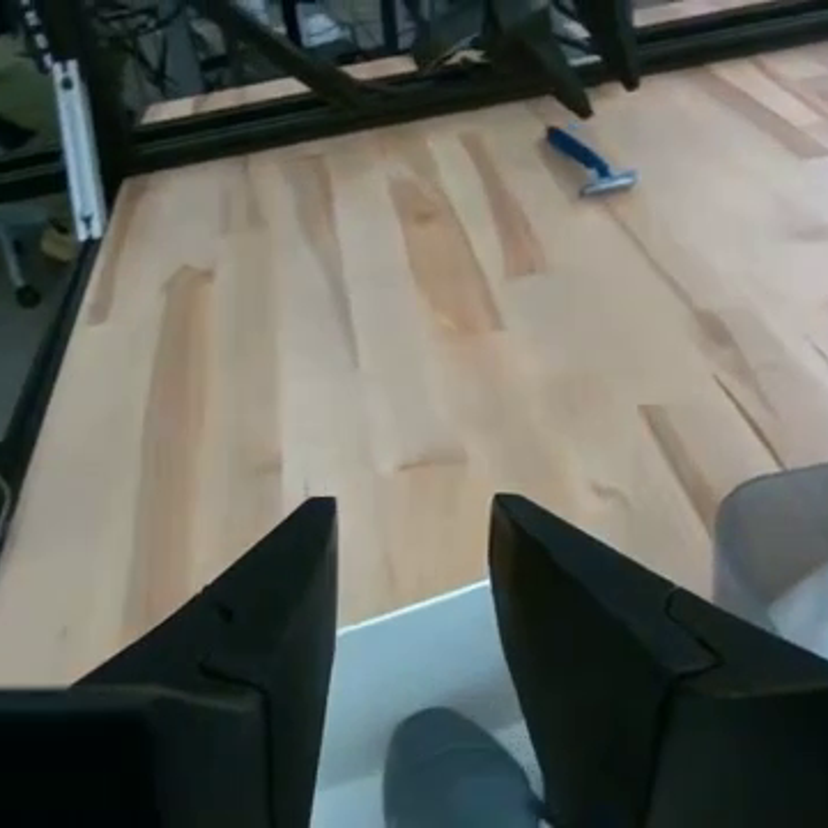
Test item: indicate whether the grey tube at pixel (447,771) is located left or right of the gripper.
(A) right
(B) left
(A) right
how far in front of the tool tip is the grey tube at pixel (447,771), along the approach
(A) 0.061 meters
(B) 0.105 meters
(A) 0.061 meters
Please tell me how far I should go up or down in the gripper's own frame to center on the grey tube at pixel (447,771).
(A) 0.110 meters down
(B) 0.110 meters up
(A) 0.110 meters down
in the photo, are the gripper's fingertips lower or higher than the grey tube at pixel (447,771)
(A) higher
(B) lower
(A) higher
